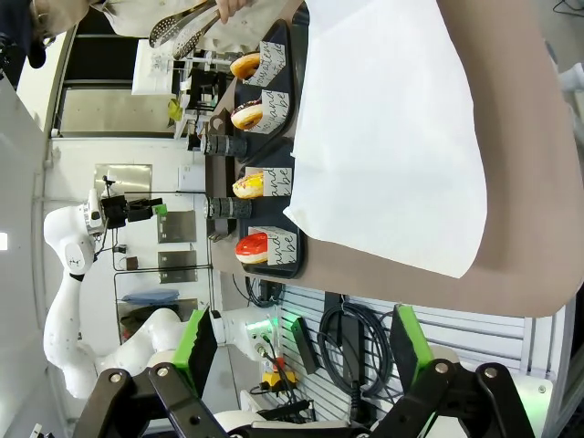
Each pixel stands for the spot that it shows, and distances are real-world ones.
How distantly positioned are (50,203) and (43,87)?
1372 millimetres

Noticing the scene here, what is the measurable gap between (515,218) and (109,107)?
4265 mm

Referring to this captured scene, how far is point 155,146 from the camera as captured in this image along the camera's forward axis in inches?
145.84

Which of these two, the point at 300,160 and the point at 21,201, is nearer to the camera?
the point at 300,160

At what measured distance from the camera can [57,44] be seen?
2.726m

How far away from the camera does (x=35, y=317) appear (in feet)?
8.962

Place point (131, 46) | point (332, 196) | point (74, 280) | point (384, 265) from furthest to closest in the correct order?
point (131, 46), point (74, 280), point (332, 196), point (384, 265)

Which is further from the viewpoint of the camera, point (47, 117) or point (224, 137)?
point (47, 117)

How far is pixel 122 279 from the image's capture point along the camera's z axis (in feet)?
11.716

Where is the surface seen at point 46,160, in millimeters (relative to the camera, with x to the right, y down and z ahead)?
(-2926, -776, 3100)

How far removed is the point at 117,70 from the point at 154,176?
4.802 feet

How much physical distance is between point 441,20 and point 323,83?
0.210 m

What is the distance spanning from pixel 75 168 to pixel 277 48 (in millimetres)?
3741

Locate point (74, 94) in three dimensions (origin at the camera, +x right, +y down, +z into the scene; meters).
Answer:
(-2.686, -1.614, 3.217)

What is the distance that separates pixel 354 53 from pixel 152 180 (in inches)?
149.23

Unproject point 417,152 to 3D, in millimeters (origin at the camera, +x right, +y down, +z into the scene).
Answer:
(125, -73, 311)

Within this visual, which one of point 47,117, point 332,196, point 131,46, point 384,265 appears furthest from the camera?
point 131,46

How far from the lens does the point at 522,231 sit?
0.761ft

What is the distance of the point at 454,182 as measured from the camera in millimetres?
260

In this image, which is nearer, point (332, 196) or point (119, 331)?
point (332, 196)

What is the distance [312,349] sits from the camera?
2.733 ft

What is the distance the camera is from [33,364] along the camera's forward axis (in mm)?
2498

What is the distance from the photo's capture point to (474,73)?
0.262 m
